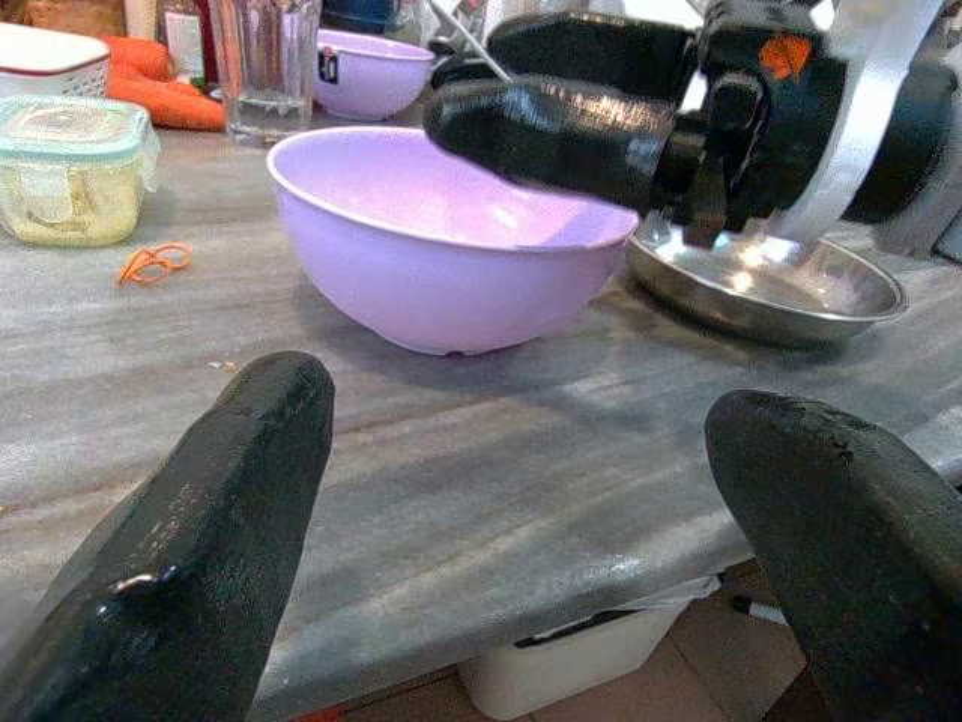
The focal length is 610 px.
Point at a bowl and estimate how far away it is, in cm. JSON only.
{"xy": [450, 256], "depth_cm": 18.6}
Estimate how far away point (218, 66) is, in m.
0.44
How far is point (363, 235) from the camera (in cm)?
19.0
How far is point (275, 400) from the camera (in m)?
0.08
